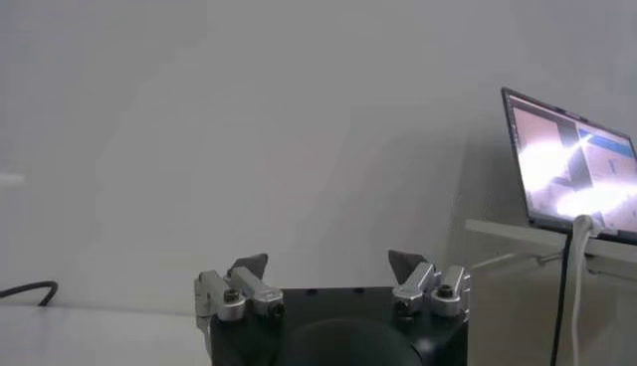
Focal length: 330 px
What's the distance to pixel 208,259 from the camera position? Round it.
Estimated at 51 cm.
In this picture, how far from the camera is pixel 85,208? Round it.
It's 46 cm away.
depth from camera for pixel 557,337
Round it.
About 36 cm.
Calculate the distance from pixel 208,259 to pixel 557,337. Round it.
It comes to 46 cm.
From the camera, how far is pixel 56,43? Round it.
45 cm from the camera.
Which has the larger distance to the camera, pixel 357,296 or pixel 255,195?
Pixel 255,195 is the more distant one.
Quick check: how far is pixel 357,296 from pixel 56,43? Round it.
Looks like 54 cm.
